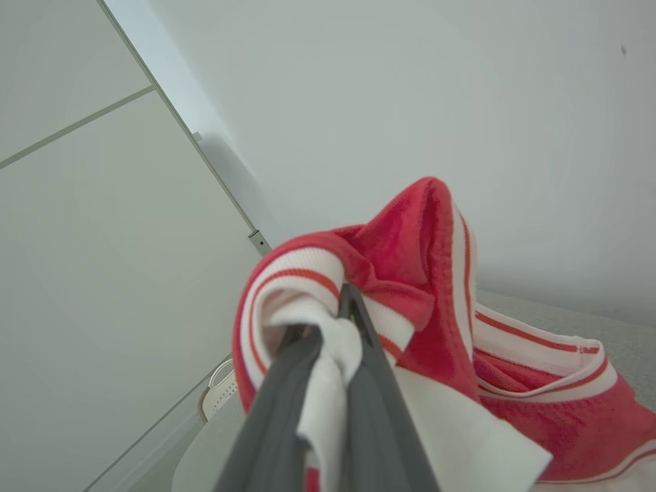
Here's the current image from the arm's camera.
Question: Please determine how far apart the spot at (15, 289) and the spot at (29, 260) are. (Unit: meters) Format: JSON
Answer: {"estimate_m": 0.055}

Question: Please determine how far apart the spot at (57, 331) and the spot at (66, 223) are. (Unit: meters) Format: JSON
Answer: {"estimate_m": 0.207}

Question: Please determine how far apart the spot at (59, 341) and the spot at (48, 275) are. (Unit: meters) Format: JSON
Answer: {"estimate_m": 0.130}

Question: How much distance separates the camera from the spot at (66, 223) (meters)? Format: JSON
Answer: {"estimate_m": 0.632}

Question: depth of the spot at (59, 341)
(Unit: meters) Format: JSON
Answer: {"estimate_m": 0.640}

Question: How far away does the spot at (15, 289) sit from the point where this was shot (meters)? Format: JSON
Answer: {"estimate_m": 0.593}

